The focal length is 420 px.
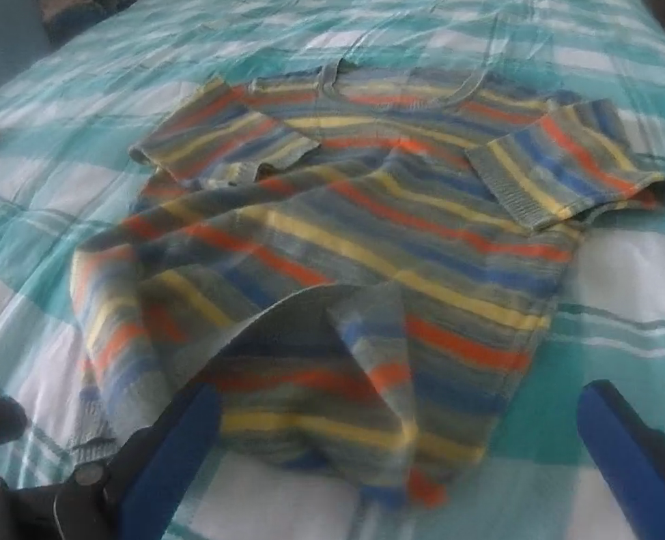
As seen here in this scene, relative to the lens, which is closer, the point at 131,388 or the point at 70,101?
the point at 131,388

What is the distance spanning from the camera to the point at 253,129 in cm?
36.6

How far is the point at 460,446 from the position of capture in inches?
6.67

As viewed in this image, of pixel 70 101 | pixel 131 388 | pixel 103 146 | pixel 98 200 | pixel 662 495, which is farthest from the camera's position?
pixel 70 101

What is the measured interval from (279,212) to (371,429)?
0.160m

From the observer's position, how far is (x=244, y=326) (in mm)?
200

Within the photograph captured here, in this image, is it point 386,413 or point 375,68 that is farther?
point 375,68

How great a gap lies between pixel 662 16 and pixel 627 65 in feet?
3.495

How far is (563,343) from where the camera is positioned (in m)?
0.188

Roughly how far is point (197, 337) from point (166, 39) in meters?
0.730

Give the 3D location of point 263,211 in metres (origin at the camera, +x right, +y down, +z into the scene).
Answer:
(-0.048, -0.039, 0.280)

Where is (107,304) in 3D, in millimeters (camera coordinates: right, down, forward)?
(-123, 19, 204)

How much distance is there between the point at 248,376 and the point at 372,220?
12.3 cm

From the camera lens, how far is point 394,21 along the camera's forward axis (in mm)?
531

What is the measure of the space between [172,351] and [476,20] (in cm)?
57.7

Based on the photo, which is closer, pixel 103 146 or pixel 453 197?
pixel 453 197

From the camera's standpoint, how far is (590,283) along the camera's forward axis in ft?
0.680

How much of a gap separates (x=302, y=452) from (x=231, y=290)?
0.350 feet

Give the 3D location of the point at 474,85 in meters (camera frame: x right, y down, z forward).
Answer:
(0.130, -0.175, 0.350)

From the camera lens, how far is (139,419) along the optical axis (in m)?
0.153

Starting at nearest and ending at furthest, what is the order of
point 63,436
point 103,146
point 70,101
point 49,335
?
point 63,436 < point 49,335 < point 103,146 < point 70,101

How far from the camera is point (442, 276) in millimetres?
228

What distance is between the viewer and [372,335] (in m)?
0.192
